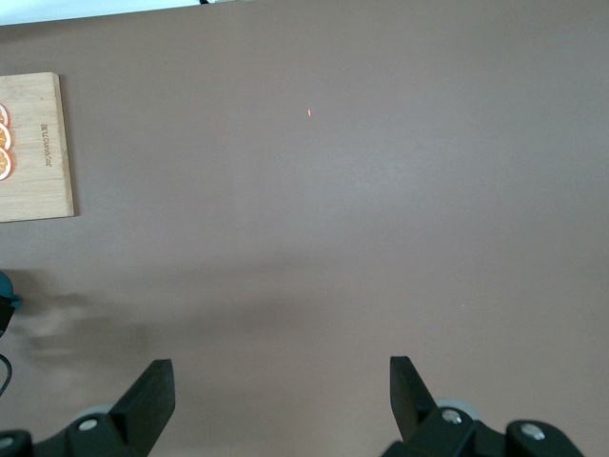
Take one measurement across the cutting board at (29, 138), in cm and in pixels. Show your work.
Physical span ≈ 24.0 cm
Edge pixels: (24, 74), (37, 218)
Span in the image = √((37 − 24)² + (218 − 74)²) = 145 px
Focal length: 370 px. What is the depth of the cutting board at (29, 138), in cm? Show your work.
Depth = focal length × physical span / span in the image = 370 × 24.0 / 145 = 61.2 cm
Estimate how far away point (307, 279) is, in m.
0.635
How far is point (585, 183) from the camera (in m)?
0.613
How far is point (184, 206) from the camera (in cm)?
63.3
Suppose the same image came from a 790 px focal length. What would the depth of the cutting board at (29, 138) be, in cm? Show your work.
Depth = focal length × physical span / span in the image = 790 × 24.0 / 145 = 130.8 cm
